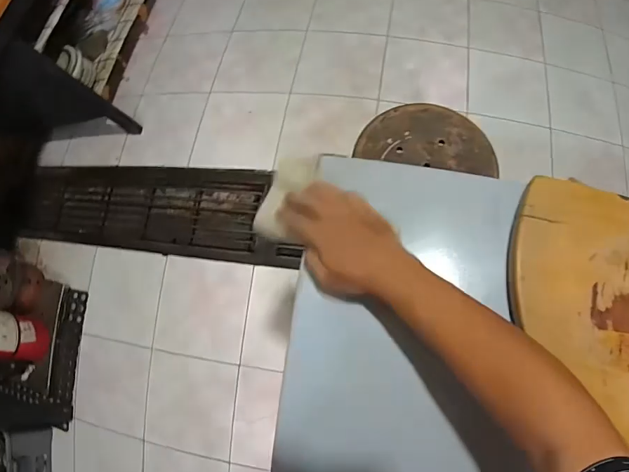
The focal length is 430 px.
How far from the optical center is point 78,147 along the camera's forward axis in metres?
1.420

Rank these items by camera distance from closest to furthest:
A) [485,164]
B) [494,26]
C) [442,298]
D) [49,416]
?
[442,298] → [485,164] → [49,416] → [494,26]

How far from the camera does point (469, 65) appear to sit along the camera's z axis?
1.312 meters

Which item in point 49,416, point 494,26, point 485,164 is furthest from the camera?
point 494,26

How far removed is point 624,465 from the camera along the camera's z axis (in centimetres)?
20.4

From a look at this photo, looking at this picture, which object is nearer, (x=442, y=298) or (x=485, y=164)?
(x=442, y=298)

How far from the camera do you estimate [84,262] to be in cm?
132.5

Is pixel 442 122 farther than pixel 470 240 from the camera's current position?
No

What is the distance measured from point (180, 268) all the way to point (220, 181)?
13.76 inches

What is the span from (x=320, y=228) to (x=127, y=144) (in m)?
1.221

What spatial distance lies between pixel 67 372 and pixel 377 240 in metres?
1.264

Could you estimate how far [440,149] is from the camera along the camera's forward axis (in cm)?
78.9

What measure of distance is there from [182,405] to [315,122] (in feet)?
3.094

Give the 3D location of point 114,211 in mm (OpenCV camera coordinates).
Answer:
(-711, -102, 1419)

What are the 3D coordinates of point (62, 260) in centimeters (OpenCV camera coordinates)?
(-89.6, 6.2, 134.0)

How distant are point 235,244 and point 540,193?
996 mm

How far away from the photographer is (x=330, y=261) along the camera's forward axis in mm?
439

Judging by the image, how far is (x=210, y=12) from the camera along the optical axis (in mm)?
1509

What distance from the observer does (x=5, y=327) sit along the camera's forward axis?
3.243 ft

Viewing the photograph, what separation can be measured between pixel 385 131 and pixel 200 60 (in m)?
0.951

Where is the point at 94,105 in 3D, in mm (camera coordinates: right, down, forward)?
(-734, -442, 1251)

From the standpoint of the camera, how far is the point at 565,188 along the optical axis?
17.98 inches

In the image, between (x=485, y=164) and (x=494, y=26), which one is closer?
(x=485, y=164)
